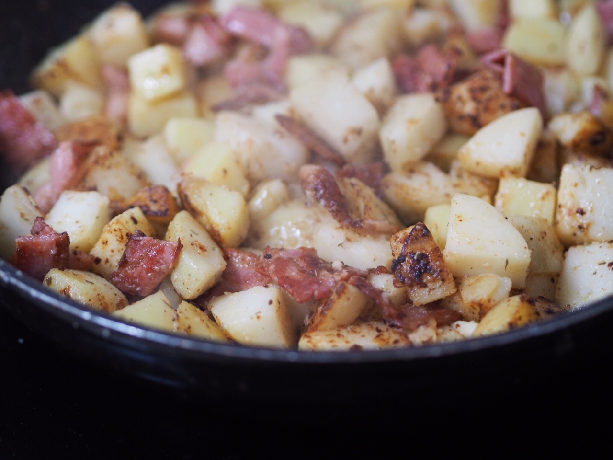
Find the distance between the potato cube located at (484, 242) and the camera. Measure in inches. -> 9.2 inches
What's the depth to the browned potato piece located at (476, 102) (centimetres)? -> 28.3 centimetres
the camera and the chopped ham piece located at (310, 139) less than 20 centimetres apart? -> no
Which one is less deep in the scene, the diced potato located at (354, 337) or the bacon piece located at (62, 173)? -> the diced potato
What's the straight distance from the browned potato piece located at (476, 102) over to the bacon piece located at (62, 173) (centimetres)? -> 13.3 centimetres
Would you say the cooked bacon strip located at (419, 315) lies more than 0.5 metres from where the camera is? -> no
